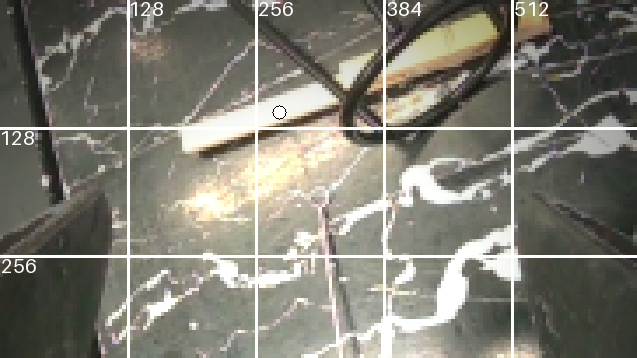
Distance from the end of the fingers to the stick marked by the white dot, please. Approximately 17.9 cm
